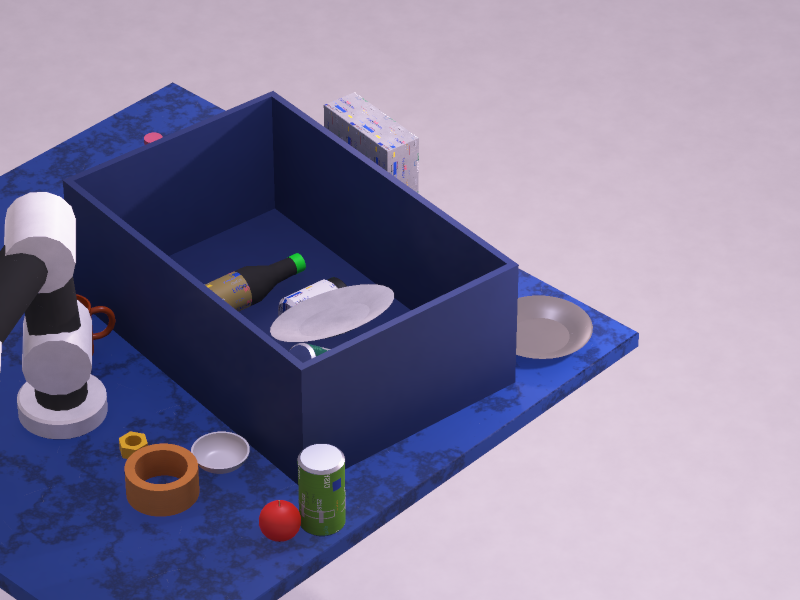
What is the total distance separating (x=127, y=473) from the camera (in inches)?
168.21

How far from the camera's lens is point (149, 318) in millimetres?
4504

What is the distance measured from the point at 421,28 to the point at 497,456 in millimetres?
1551

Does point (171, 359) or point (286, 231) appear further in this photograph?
point (286, 231)

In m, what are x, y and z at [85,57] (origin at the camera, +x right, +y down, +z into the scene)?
(-0.718, -0.554, 6.838)

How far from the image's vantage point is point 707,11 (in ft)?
22.966

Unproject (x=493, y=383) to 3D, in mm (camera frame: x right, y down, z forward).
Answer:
(140, 125, 4484)

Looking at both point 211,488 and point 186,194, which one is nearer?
point 211,488

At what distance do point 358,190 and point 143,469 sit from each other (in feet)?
1.997

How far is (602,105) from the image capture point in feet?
21.913

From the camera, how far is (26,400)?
442.6cm

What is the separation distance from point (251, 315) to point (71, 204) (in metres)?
0.329

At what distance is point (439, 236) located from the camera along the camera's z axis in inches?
177.45

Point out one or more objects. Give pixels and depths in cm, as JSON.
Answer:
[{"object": "plate", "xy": [332, 313], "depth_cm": 450.3}, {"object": "bowl", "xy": [220, 452], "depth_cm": 437.9}]

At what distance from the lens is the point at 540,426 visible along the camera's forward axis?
18.948 ft

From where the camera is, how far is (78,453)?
4.383 metres

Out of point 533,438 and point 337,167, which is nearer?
point 337,167

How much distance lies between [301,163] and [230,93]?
1.993 m
